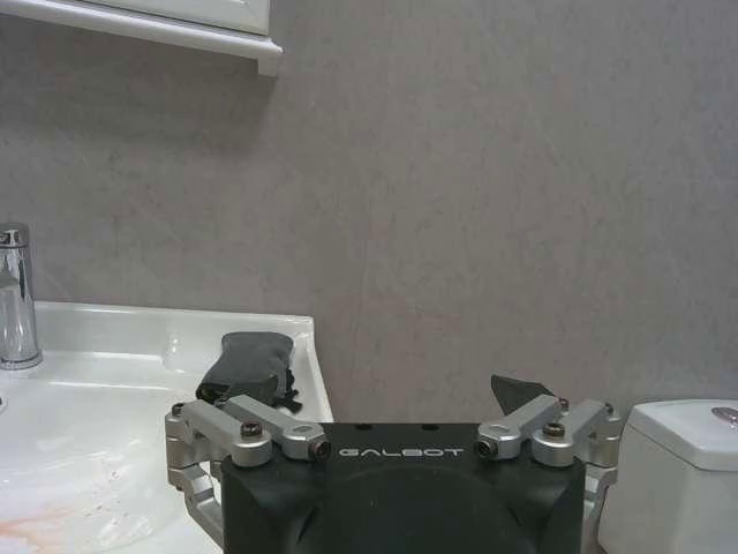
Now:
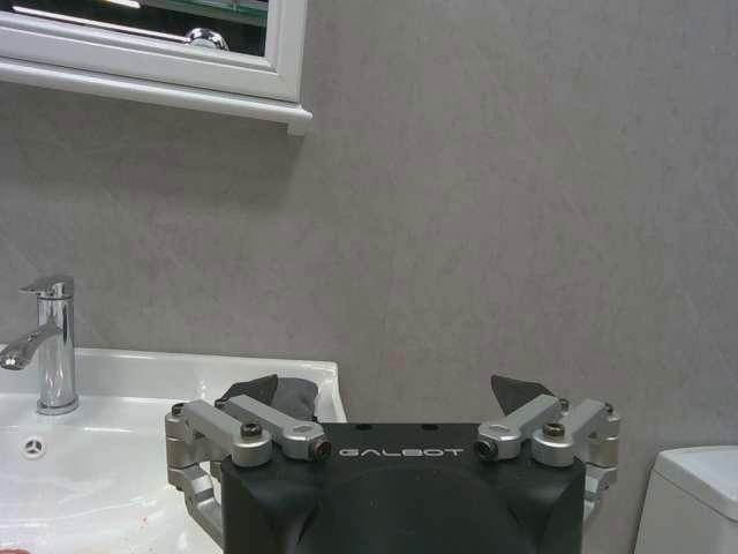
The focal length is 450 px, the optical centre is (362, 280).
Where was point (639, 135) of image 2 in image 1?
[628, 83]
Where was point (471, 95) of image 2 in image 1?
[454, 35]
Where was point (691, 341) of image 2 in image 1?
[670, 296]
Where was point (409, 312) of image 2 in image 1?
[388, 265]
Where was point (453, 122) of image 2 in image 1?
[435, 65]
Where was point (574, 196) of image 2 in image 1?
[559, 147]
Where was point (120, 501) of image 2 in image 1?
[88, 456]
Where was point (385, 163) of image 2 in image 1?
[363, 107]
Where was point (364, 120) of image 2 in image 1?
[341, 60]
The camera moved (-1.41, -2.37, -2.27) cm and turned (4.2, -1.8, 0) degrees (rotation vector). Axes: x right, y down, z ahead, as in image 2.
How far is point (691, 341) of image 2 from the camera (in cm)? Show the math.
Match in image 1: (670, 296)
Lens distortion: small
Without the rotation = (670, 296) rotated by (-4.2, 1.8, 0) degrees = (693, 330)
Disparity in y = 330 - 341 = -11 px
Pixels from centre = 330 - 280 = 50 px
Depth = (focal length * move down - pixels from centre * move ahead) / disparity = (450 * (-2.37) - 50 * (-2.27)) / (-11) = (-1066.5 - (-113.5)) / (-11) = -953 / (-11) = 86.6 cm
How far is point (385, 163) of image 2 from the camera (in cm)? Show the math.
Match in image 1: (363, 107)
Lens distortion: small
Without the rotation = (363, 107) rotated by (-4.2, 1.8, 0) degrees = (377, 144)
Disparity in y = 144 - 163 = -19 px
Pixels from centre = 144 - 280 = -136 px
Depth = (focal length * move down - pixels from centre * move ahead) / disparity = (450 * (-2.37) - (-136) * (-2.27)) / (-19) = (-1066.5 - 308.72) / (-19) = -1375.22 / (-19) = 72.4 cm
